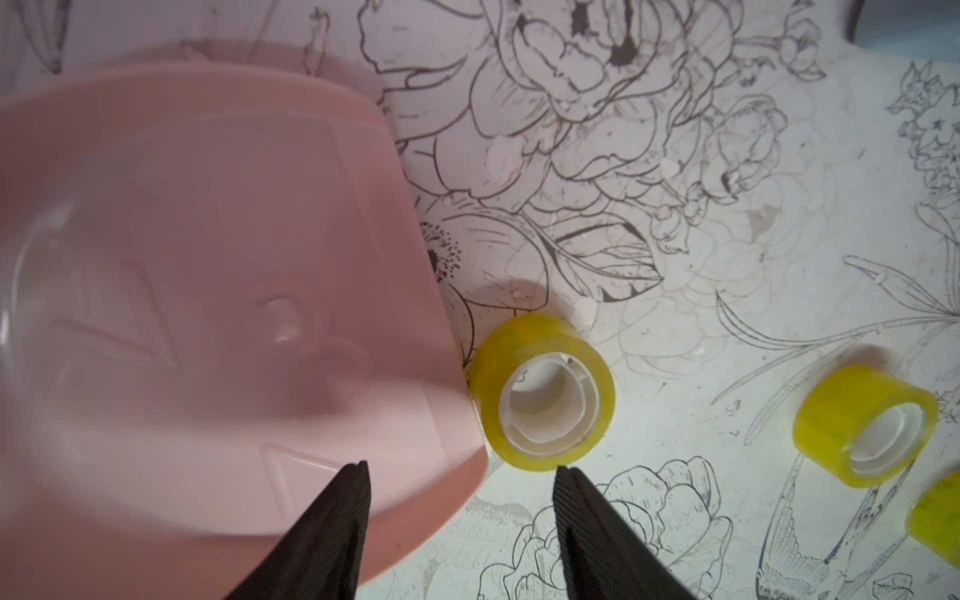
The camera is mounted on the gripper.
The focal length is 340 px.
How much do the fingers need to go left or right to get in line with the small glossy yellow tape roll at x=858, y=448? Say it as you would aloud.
Right one hundred sixty-one millimetres.

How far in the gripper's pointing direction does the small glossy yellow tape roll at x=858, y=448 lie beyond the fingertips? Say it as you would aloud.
Thirty-four millimetres.

